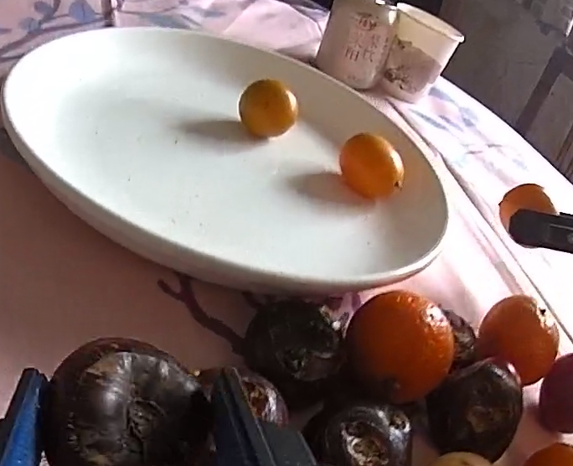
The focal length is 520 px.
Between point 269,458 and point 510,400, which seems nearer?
point 269,458

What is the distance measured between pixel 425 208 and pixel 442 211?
0.02 metres

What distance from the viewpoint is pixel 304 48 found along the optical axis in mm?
526

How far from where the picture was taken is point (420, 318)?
0.19 m

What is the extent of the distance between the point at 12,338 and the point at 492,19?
5.475 ft

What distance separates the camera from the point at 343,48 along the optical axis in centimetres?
46.2

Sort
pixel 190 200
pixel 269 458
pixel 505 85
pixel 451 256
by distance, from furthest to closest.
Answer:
pixel 505 85, pixel 451 256, pixel 190 200, pixel 269 458

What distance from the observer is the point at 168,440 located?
0.354 feet

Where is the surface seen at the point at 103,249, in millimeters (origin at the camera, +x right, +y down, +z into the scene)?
(-79, 7, 212)

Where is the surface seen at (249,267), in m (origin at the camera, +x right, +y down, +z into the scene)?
(-0.013, 0.012, 0.181)

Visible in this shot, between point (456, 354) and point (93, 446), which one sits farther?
point (456, 354)

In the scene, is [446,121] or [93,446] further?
[446,121]

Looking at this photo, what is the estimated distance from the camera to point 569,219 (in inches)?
10.17

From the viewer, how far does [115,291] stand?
19.8 centimetres

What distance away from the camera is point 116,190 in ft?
0.77

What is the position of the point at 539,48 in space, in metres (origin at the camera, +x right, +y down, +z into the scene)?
(0.802, -0.537, 1.354)

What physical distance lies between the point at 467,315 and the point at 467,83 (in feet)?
4.92

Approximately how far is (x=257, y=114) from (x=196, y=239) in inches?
4.42

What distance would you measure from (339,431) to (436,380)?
0.166ft

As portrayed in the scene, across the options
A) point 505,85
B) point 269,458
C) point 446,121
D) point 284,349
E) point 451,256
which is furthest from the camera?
point 505,85

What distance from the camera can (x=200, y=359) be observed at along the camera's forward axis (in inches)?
7.52

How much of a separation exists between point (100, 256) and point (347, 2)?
13.97 inches

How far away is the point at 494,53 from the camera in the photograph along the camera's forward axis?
1.49 meters
